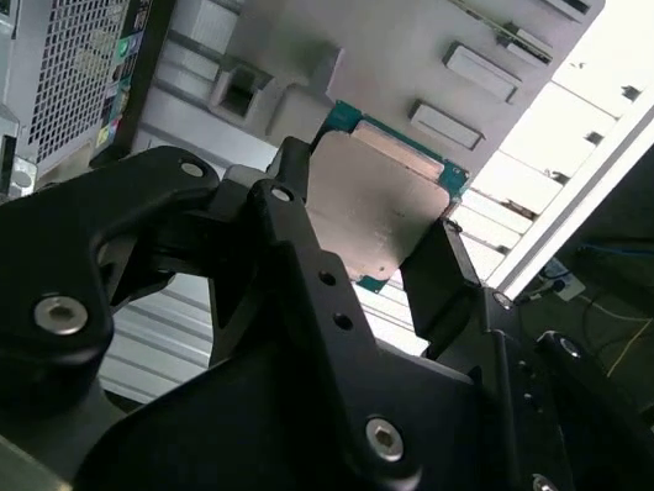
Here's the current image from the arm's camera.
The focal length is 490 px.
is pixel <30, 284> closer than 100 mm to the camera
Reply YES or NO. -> YES
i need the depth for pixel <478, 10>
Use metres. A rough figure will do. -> ~0.33 m
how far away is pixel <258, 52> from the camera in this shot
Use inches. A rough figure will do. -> ~14 in
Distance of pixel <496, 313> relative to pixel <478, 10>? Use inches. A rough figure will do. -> ~11 in
